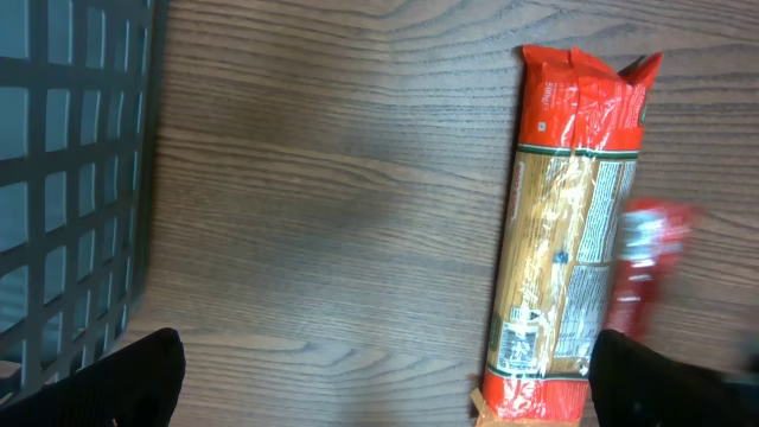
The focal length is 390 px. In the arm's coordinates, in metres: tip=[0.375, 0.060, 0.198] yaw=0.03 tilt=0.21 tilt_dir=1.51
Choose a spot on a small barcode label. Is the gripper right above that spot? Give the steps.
Small barcode label: at (520, 338)
Where the gripper would land: (375, 193)
Gap right in the picture ≈ 0.113 m
Gap up in the picture ≈ -0.106 m
Picture right, in the arm's axes = (cos(yaw), sin(yaw)) = (cos(0.03), sin(0.03)) = (1.000, 0.030)
Picture up, in the arm's axes = (-sin(yaw), cos(yaw)) = (-0.030, 1.000)
Move = gap right * picture right + gap up * picture up = 0.113 * (1.000, 0.030) + (-0.106) * (-0.030, 1.000) = (0.116, -0.103) m
New position = tip + move = (0.375, 0.060) + (0.116, -0.103) = (0.491, -0.043) m
Distance to move = sqrt(0.116^2 + (-0.103)^2) = 0.155 m
Lined up (within 0.02 m)? 0.155 >= 0.02, so no
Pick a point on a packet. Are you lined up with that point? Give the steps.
Packet: at (569, 225)
Where the gripper would land: (375, 193)
Gap right in the picture ≈ 0.138 m
Gap up in the picture ≈ -0.015 m
Picture right, in the arm's axes = (cos(yaw), sin(yaw)) = (cos(0.03), sin(0.03)) = (1.000, 0.030)
Picture up, in the arm's axes = (-sin(yaw), cos(yaw)) = (-0.030, 1.000)
Move = gap right * picture right + gap up * picture up = 0.138 * (1.000, 0.030) + (-0.015) * (-0.030, 1.000) = (0.138, -0.011) m
New position = tip + move = (0.375, 0.060) + (0.138, -0.011) = (0.513, 0.049) m
Distance to move = sqrt(0.138^2 + (-0.011)^2) = 0.138 m
Lined up (within 0.02 m)? 0.138 >= 0.02, so no
